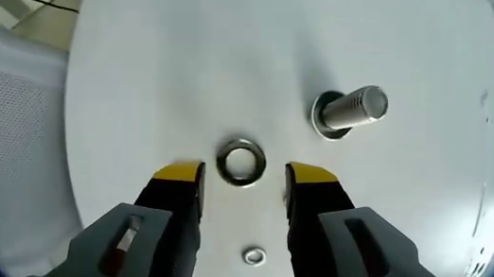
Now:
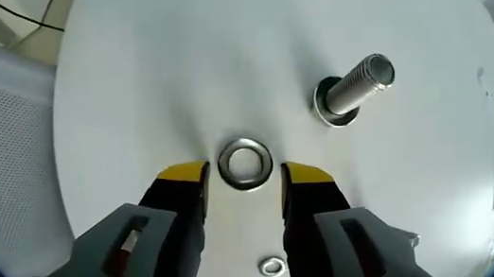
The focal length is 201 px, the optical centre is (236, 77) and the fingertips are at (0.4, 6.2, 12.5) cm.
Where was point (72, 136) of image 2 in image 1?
[82, 125]
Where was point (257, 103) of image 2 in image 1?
[258, 108]
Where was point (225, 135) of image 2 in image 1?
[224, 135]
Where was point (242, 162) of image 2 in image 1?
[239, 160]
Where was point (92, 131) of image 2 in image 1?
[101, 122]
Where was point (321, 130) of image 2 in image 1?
[315, 141]
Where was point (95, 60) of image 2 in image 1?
[106, 52]
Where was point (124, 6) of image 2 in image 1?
out of view
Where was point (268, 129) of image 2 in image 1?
[265, 132]
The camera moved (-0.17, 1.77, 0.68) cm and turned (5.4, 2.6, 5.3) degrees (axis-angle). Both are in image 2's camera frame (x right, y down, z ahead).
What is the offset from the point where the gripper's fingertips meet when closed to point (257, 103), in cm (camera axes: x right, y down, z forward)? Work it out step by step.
Match in image 1: (258, 108)
Lens distortion: small
With the camera's turn undone = (258, 108) rotated by (-5.4, -2.6, -5.3) degrees = (253, 126)
Shift in y = 126 − 103 = 23 px
Pixels from centre = 126 − 77 = 49 px
Depth = (focal length × move down − pixels from centre × move ahead) ÷ shift = (201 × 1.77 − 49 × 0.68) ÷ 23 = (355.77 − 33.32) ÷ 23 = 322.45 ÷ 23 = 14.0 cm
Right of the camera = (x − centre x) × depth ÷ focal length = (257 − 236) × 14.0 ÷ 201 = 1.5 cm
Down from the camera = (y − centre y) × depth ÷ focal length = (103 − 77) × 14.0 ÷ 201 = 1.8 cm
Offset = (right, down, depth) − fingertips = (1.5, 1.8, 14.0) − (0.4, 6.2, 12.5) = (1.1, -4.4, 1.5) cm
Between the fingers? no
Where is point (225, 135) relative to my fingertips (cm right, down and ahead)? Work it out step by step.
Match in image 1: (224, 135)
Lens distortion: small
With the camera's turn undone = (224, 135) rotated by (-5.4, -2.6, -5.3) degrees = (221, 158)
Shift in y = 158 − 135 = 23 px
Pixels from centre = 158 − 77 = 81 px
Depth = (focal length × move down − pixels from centre × move ahead) ÷ shift = (201 × 1.77 − 81 × 0.68) ÷ 23 = (355.77 − 55.08) ÷ 23 = 300.69 ÷ 23 = 13.1 cm
Right of the camera = (x − centre x) × depth ÷ focal length = (225 − 236) × 13.1 ÷ 201 = -0.7 cm
Down from the camera = (y − centre y) × depth ÷ focal length = (135 − 77) × 13.1 ÷ 201 = 3.8 cm
Offset = (right, down, depth) − fingertips = (-0.7, 3.8, 13.1) − (0.4, 6.2, 12.5) = (-1.1, -2.4, 0.6) cm
Between the fingers? no
